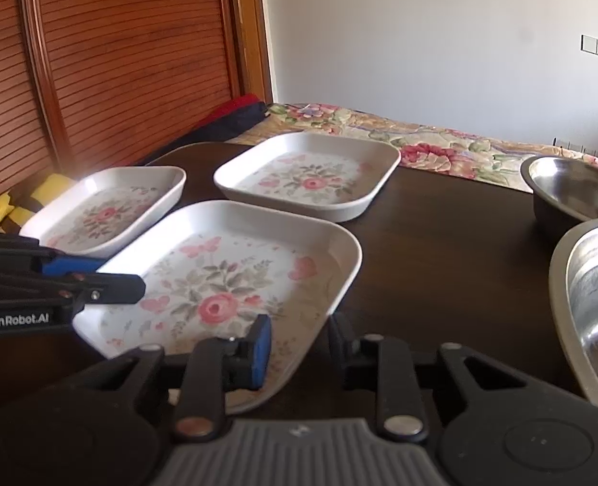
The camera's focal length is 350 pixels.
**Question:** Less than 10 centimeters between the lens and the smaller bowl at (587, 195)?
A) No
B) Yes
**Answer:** A)

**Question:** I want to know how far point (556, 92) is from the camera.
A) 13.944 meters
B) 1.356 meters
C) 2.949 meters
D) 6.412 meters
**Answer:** B)

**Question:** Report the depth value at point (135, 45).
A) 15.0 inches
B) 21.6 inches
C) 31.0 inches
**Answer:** C)

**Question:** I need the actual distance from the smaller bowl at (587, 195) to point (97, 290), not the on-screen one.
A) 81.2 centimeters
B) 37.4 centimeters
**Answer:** B)

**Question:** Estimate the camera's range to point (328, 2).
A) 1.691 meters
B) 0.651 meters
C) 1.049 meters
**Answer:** A)

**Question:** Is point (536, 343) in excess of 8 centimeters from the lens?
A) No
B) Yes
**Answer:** B)

